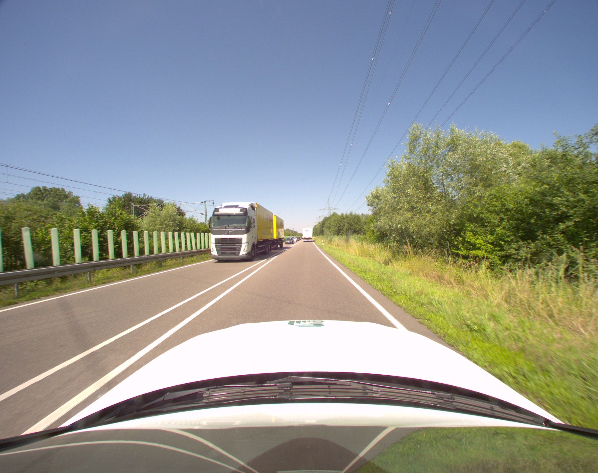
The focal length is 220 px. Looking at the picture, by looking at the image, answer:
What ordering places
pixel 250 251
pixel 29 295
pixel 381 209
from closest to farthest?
pixel 29 295 < pixel 250 251 < pixel 381 209

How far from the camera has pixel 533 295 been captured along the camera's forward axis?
4.21 meters

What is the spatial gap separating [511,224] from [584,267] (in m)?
2.35

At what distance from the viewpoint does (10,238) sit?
8050 mm

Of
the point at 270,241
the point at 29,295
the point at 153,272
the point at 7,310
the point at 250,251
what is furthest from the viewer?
the point at 270,241

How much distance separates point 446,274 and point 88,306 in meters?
9.33

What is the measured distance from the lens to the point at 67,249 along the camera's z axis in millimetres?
11254

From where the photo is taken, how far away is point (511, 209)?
23.9 ft

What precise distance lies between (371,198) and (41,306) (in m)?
18.4

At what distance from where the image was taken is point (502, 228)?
754 cm

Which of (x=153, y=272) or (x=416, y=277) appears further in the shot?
(x=153, y=272)

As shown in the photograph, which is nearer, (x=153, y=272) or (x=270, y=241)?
(x=153, y=272)

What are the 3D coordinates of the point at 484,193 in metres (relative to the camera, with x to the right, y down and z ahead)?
(6.84, -1.53, 8.42)

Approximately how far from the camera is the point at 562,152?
5244mm

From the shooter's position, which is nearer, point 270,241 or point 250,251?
point 250,251

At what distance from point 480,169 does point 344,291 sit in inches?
293

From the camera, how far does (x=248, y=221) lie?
16.2 metres

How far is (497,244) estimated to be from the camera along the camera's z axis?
7576 mm

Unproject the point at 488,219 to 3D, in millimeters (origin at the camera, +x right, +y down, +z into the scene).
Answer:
(6460, -522, 7792)

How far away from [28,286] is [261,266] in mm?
8378

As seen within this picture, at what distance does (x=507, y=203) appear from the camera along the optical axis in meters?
7.36

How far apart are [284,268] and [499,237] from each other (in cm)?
823

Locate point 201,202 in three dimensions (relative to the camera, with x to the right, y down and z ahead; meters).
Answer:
(-17.58, -5.48, 38.51)
